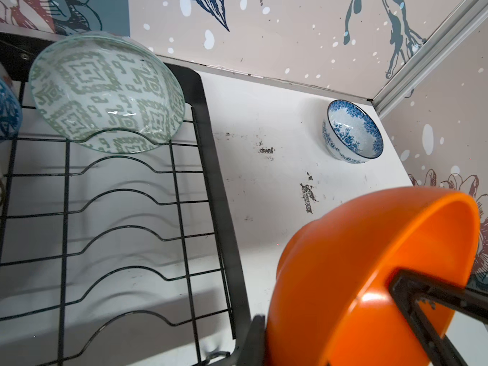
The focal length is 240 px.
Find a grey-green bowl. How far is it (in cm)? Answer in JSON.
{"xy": [105, 93], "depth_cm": 25.9}
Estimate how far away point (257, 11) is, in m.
0.391
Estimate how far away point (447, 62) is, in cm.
52.0
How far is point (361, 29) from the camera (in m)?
0.470
